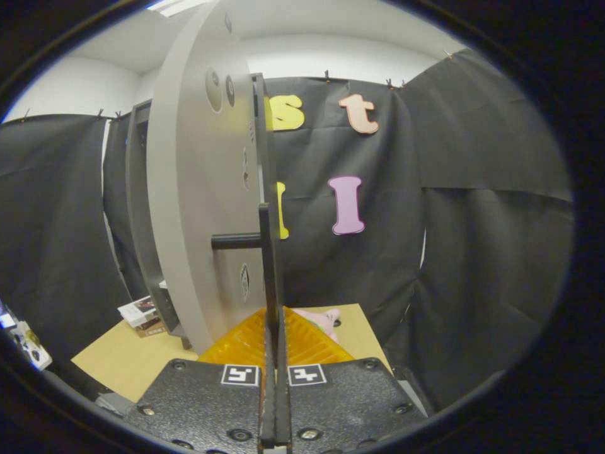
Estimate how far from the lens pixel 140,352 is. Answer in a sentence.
The camera is 406 mm from pixel 140,352.
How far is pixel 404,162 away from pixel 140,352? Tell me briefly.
About 1537 mm, straight-line.
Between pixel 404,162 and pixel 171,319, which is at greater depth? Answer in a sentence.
Pixel 404,162 is the farther one.
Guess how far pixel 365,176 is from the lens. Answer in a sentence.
That's 932 mm.
